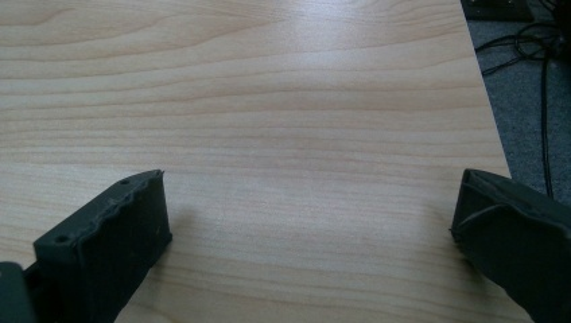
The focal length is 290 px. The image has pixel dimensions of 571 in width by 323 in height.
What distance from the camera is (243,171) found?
0.449 feet

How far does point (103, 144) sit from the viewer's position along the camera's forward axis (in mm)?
146

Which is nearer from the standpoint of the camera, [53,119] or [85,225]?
[85,225]

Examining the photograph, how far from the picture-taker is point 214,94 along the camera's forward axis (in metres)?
0.16

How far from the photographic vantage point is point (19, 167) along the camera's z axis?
0.464 feet

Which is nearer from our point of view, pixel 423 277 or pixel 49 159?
pixel 423 277

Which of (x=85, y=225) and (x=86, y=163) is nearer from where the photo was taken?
(x=85, y=225)

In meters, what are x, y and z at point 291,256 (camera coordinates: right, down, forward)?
(0.003, 0.038, 0.119)

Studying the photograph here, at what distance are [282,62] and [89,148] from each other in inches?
4.37

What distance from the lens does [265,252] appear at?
4.73 inches

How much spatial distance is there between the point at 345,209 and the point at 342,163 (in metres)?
0.02

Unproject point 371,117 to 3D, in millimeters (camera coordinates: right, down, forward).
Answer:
(44, -23, 149)

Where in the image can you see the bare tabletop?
(283, 135)

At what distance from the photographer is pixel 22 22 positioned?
191 millimetres

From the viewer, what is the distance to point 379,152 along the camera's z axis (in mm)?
140

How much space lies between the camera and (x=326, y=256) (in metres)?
0.12

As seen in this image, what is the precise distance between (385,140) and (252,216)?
0.07m

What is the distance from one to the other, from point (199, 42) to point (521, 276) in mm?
183
